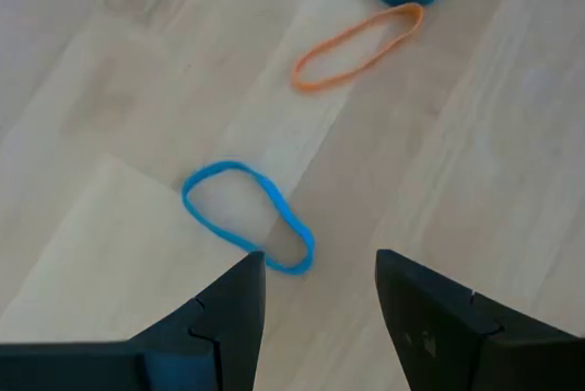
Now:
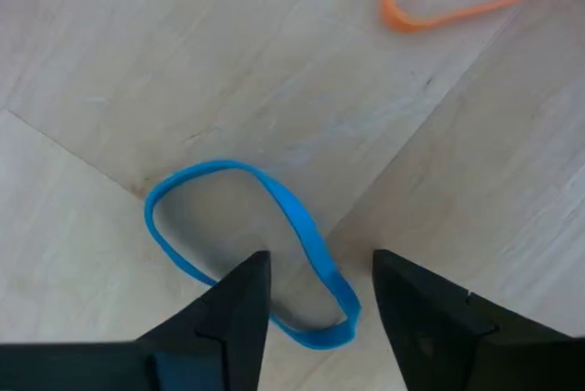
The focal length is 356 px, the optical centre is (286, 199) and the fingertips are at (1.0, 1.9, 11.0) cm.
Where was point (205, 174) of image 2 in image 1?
[216, 173]
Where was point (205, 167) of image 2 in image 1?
[214, 167]
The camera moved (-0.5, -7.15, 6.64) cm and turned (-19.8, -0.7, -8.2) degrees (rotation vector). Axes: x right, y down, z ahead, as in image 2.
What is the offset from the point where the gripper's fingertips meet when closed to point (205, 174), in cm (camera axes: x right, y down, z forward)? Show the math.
Same point in image 1: (216, 173)
Lens distortion: small
With the camera's turn undone = (216, 173) rotated by (19.8, 0.7, 8.2) degrees = (228, 30)
Parallax in y = 30 − 174 = -144 px
Pixels from centre = 30 − 199 = -169 px
Depth = (focal length × move down − pixels from centre × move ahead) ÷ parallax = (356 × (-7.15) − (-169) × 6.64) ÷ (-144) = (-2545.4 − (-1122.16)) ÷ (-144) = -1423.24 ÷ (-144) = 9.9 cm
Right of the camera = (x − centre x) × depth ÷ focal length = (205 − 286) × 9.9 ÷ 356 = -2.3 cm
Down from the camera = (y − centre y) × depth ÷ focal length = (174 − 199) × 9.9 ÷ 356 = -0.7 cm
From the fingertips = (right, down, depth) − fingertips = (-2.3, -0.7, 9.9) − (1.0, 1.9, 11.0) = (-3.3, -2.6, -1.1) cm
Would closing now pinch that exact spot? no
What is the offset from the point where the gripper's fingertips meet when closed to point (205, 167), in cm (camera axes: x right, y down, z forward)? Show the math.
Same point in image 1: (214, 167)
Lens distortion: small
With the camera's turn undone = (214, 167) rotated by (19.8, 0.7, 8.2) degrees = (227, 23)
Parallax in y = 23 − 167 = -144 px
Pixels from centre = 23 − 199 = -176 px
Depth = (focal length × move down − pixels from centre × move ahead) ÷ parallax = (356 × (-7.15) − (-176) × 6.64) ÷ (-144) = (-2545.4 − (-1168.64)) ÷ (-144) = -1376.76 ÷ (-144) = 9.6 cm
Right of the camera = (x − centre x) × depth ÷ focal length = (205 − 286) × 9.6 ÷ 356 = -2.2 cm
Down from the camera = (y − centre y) × depth ÷ focal length = (167 − 199) × 9.6 ÷ 356 = -0.9 cm
From the fingertips = (right, down, depth) − fingertips = (-2.2, -0.9, 9.6) − (1.0, 1.9, 11.0) = (-3.2, -2.8, -1.4) cm
Would closing now pinch that exact spot? no
